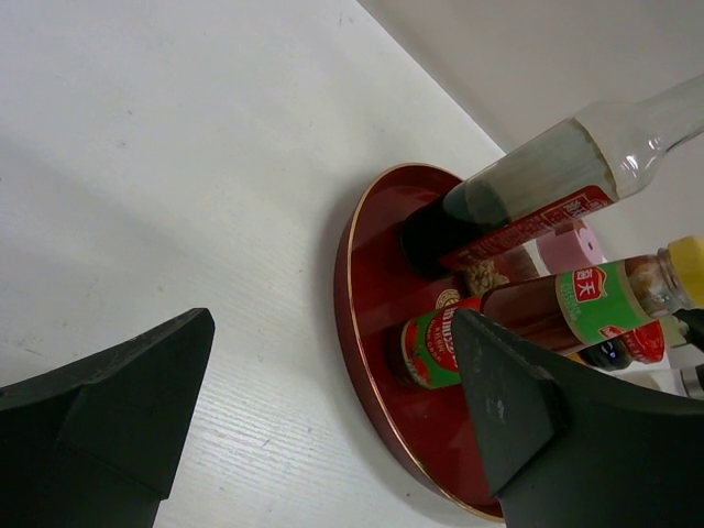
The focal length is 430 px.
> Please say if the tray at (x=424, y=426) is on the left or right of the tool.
Measured against the claw, the tray at (x=424, y=426) lies right.
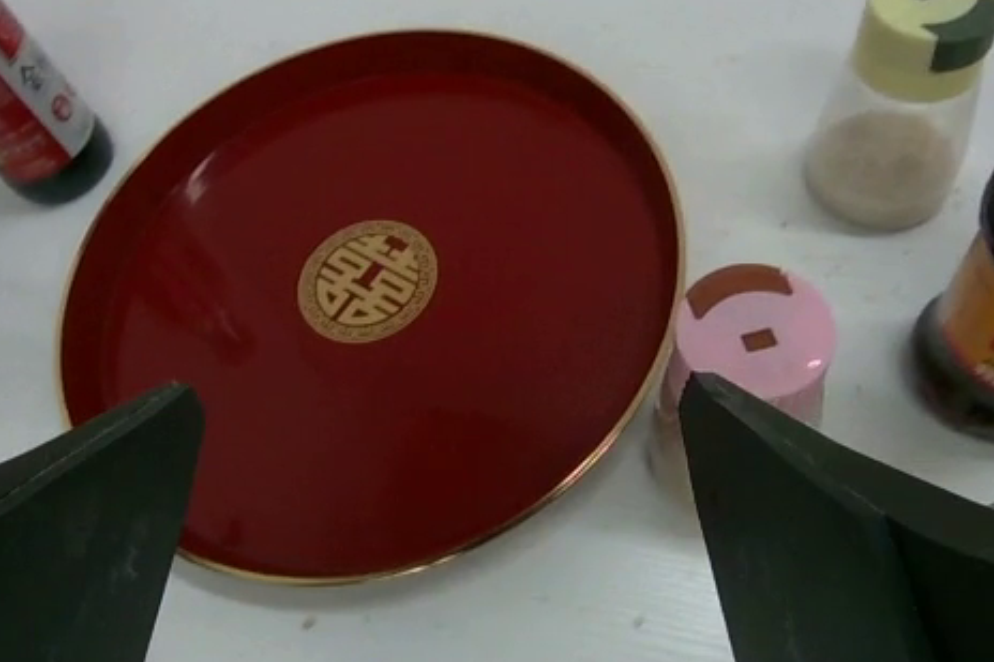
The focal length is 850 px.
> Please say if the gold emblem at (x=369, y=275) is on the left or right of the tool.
Measured against the claw, the gold emblem at (x=369, y=275) lies left.
